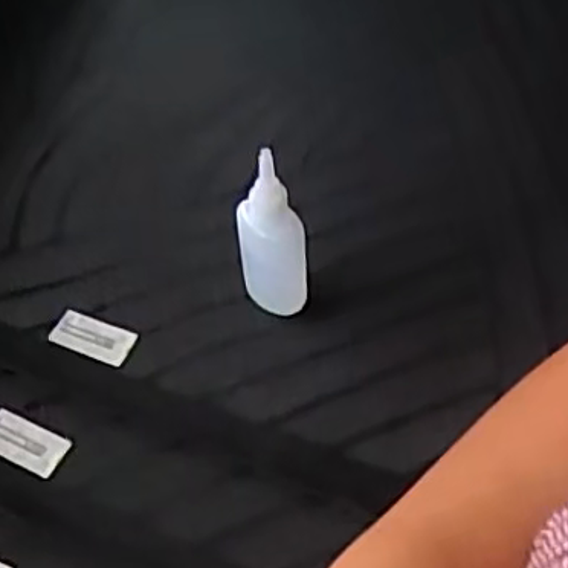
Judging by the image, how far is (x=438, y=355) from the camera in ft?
1.837

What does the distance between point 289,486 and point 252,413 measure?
0.167ft

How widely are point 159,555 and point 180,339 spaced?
140mm

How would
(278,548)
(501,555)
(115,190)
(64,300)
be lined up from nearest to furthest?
(501,555)
(278,548)
(64,300)
(115,190)

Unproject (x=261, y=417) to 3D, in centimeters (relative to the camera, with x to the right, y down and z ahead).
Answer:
(-1.3, 7.9, 54.0)

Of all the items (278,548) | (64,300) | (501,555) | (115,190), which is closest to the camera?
(501,555)

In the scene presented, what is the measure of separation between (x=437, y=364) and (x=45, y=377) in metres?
0.240

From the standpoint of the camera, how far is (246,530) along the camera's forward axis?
50.2cm

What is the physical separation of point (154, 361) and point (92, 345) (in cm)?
4.2

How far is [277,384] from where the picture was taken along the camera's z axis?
0.556m

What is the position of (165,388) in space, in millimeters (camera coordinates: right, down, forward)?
(-72, 64, 558)

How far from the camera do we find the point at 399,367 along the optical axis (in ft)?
1.827

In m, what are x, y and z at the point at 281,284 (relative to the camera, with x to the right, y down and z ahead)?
(-0.002, 0.000, 0.556)

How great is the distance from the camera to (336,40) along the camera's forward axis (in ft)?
3.829

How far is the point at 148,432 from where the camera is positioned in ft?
1.754

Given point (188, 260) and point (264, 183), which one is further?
point (188, 260)

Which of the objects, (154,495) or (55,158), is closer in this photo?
(154,495)

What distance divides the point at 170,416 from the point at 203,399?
0.024 m

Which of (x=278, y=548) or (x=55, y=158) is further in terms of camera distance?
(x=55, y=158)

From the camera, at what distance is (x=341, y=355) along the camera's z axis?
565 millimetres

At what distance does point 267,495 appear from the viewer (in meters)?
0.514

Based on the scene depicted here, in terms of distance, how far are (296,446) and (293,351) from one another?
6.7 cm

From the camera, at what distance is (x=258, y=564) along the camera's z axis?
19.36 inches
